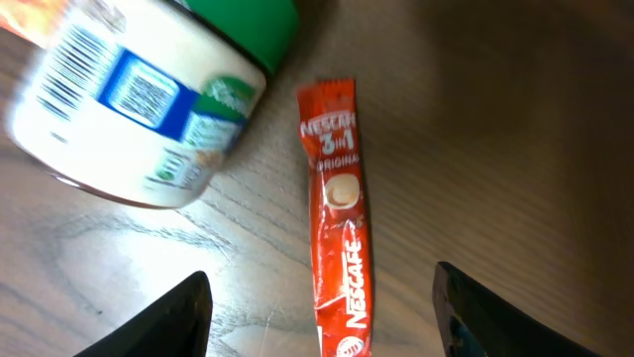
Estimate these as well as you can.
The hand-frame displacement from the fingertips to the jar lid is 1.7 cm left, 7.3 cm up and 3.8 cm forward.
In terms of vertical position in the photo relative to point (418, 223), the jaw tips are further down.
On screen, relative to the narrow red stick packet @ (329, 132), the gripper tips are lower.
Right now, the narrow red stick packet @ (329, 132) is 7.7 cm from the gripper tips.
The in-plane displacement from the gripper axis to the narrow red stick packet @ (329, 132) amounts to 0.7 cm right and 2.9 cm up.
